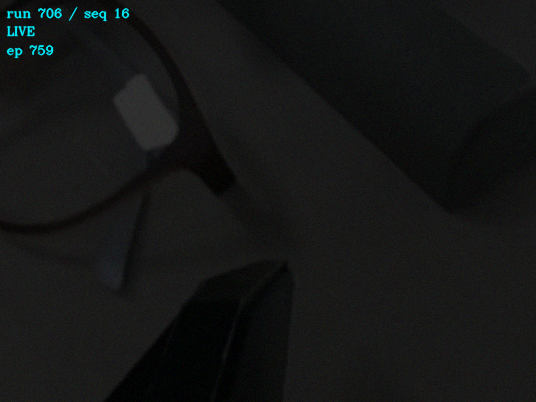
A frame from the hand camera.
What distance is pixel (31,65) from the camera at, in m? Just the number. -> 0.178
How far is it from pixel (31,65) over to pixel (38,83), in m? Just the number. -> 0.006
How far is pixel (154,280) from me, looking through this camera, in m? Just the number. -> 0.140
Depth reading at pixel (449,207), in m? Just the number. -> 0.157
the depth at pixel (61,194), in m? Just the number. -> 0.153
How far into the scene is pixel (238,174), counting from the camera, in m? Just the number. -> 0.160
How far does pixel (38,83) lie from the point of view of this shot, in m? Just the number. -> 0.174
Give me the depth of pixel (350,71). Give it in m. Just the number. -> 0.166
